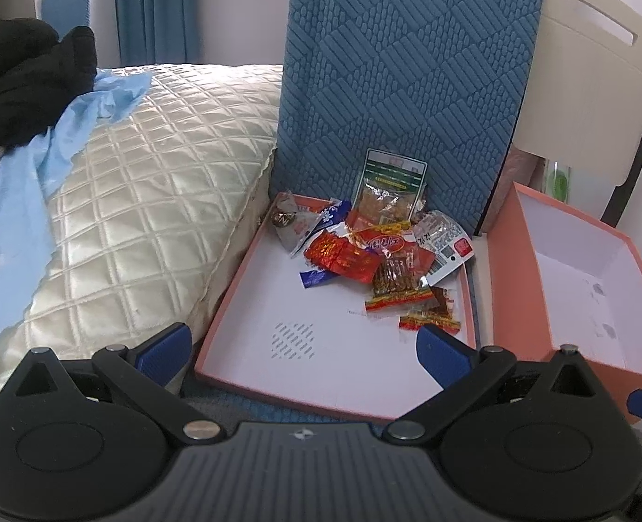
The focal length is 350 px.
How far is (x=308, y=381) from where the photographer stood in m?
0.405

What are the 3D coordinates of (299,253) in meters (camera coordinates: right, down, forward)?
(-0.033, -0.012, 0.543)

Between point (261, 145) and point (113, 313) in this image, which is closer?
point (113, 313)

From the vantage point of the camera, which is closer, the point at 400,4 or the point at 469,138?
the point at 400,4

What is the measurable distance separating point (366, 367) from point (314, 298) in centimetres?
12.5

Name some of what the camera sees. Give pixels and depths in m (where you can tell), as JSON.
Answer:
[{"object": "small red-and-yellow packet", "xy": [429, 314]}, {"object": "red label", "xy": [463, 247], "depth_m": 0.541}, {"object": "blue quilted cushion", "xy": [403, 70], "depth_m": 0.431}, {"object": "box", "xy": [594, 279], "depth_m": 0.571}, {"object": "snacks", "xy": [377, 246], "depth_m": 0.543}, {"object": "shallow pink lid", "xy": [259, 363], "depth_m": 0.413}]

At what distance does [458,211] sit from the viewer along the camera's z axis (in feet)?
1.864

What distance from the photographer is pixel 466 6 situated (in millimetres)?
340

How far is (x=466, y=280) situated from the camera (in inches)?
19.85

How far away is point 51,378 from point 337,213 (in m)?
0.526

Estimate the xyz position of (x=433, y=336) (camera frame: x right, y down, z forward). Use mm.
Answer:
(42, 28, 123)

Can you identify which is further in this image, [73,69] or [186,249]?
[73,69]

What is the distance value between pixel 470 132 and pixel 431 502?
522mm

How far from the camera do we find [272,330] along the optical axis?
1.473 ft

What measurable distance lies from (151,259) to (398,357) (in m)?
0.322

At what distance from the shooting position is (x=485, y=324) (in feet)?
1.584

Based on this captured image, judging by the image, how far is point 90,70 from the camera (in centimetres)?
53.8

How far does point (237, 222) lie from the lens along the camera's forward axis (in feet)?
1.453
